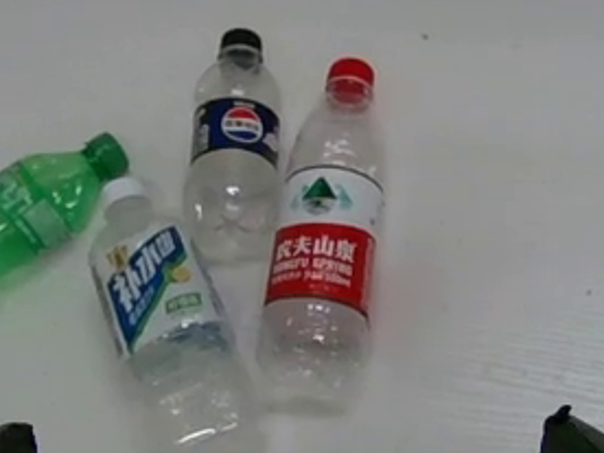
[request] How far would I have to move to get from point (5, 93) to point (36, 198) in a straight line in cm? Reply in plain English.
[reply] That's roughly 15.1 cm.
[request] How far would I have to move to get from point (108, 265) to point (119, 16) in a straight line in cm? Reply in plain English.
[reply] That's roughly 26.2 cm.
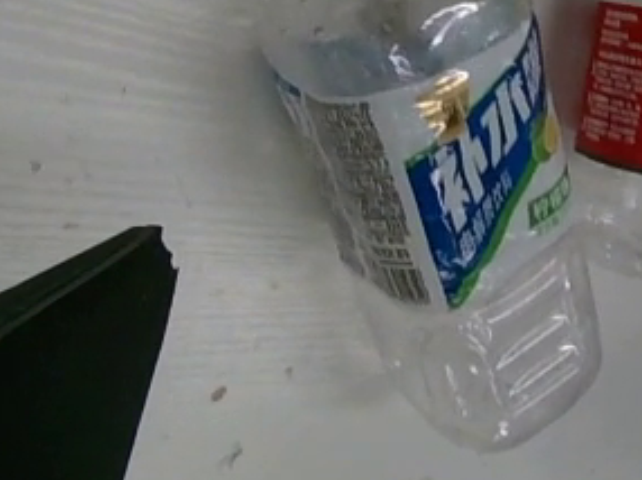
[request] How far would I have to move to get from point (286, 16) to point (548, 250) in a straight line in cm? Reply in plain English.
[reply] That's roughly 10.0 cm.
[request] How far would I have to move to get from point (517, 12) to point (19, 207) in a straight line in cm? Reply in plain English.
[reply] That's roughly 14.1 cm.
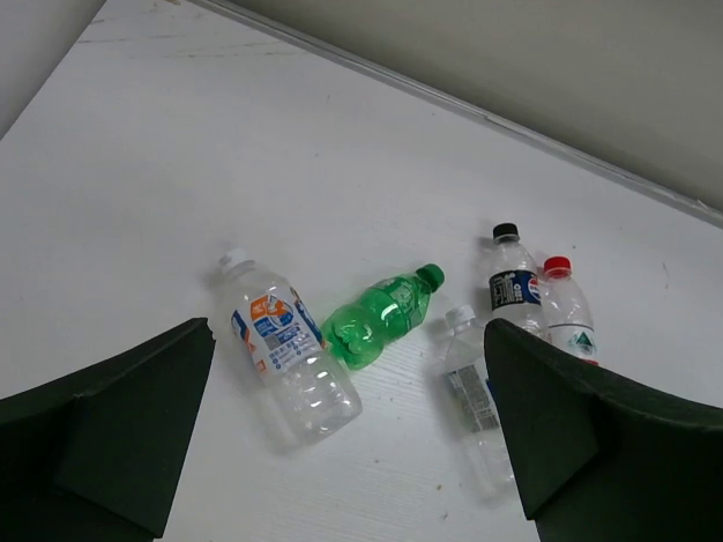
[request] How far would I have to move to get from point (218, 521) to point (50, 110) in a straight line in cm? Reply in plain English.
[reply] That's roughly 45.6 cm.
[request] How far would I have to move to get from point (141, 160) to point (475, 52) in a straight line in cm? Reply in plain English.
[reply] That's roughly 45.5 cm.
